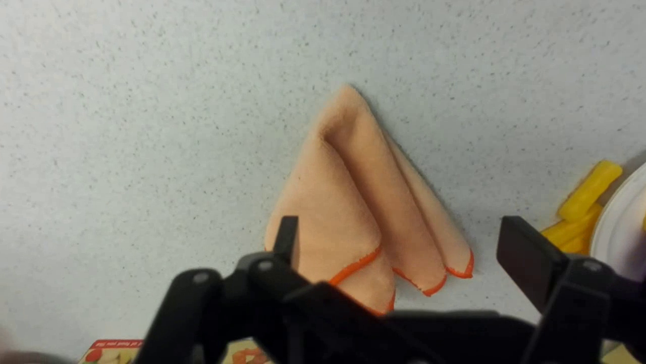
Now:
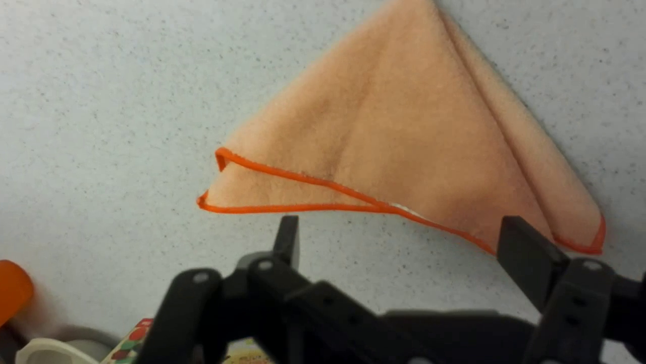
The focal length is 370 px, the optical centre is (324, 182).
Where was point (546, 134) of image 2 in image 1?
[434, 196]
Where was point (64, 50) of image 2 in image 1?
[27, 104]
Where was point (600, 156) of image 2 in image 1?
[468, 211]
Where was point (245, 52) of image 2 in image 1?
[206, 121]
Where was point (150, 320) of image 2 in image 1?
[104, 342]
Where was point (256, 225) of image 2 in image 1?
[211, 258]
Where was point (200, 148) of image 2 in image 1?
[162, 195]
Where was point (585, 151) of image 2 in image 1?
[459, 207]
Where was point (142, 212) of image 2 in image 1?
[100, 246]
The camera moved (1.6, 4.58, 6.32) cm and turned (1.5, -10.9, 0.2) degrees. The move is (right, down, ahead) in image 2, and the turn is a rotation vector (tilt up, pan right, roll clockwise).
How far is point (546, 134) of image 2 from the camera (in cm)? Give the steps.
In image 1: (434, 196)
Lens distortion: small
Without the rotation = (434, 196) rotated by (-1.5, 10.9, -0.2) degrees = (517, 207)
Parallax in y = 207 - 134 = 73 px
Pixels from centre = 207 - 182 = 25 px
Depth = (focal length * move down - pixels from centre * move ahead) / parallax = (370 * 4.58 - 25 * 6.32) / 73 = (1694.6 - 158) / 73 = 1536.6 / 73 = 21.0 cm
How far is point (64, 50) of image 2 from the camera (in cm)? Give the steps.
In image 1: (27, 104)
Lens distortion: small
Without the rotation = (27, 104) rotated by (-1.5, 10.9, -0.2) degrees = (129, 123)
Parallax in y = 123 - 50 = 73 px
Pixels from centre = 123 - 182 = -59 px
Depth = (focal length * move down - pixels from centre * move ahead) / parallax = (370 * 4.58 - (-59) * 6.32) / 73 = (1694.6 - (-372.88)) / 73 = 2067.48 / 73 = 28.3 cm
